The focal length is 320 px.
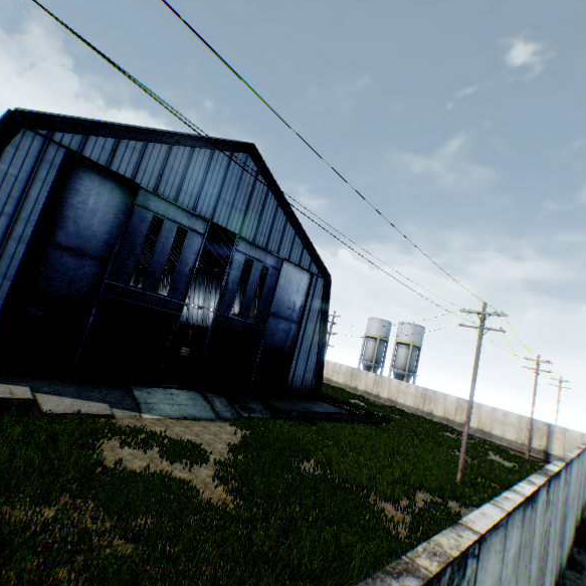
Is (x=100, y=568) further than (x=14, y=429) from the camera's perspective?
No

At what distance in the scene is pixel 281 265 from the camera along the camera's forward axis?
25.0 meters

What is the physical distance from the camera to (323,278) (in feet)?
94.6

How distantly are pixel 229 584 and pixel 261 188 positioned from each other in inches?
846

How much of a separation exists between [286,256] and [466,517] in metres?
22.8

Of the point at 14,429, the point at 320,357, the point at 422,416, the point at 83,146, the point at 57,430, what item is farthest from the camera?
the point at 422,416

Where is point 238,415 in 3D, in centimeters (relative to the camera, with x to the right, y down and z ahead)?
(-329, 734, 1952)

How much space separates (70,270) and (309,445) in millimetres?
14819

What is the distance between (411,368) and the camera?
51395 millimetres

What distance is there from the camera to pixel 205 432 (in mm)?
15390

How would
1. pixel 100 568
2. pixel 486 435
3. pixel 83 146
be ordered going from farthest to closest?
pixel 486 435, pixel 83 146, pixel 100 568

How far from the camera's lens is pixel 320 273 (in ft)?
93.8

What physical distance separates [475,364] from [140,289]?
18.9 meters

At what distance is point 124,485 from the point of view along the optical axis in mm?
8954

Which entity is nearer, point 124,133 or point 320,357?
point 124,133

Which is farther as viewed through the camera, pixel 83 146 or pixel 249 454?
pixel 83 146

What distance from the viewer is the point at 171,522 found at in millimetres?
8262

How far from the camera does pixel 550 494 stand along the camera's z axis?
709 centimetres

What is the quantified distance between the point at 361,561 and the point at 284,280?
62.6ft

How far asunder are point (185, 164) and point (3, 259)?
405 inches

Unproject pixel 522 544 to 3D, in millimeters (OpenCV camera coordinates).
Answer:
(3346, 3664, 4919)

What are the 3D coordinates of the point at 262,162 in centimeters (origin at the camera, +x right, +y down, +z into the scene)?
(-219, -944, 2280)

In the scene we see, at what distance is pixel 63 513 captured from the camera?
23.5 feet
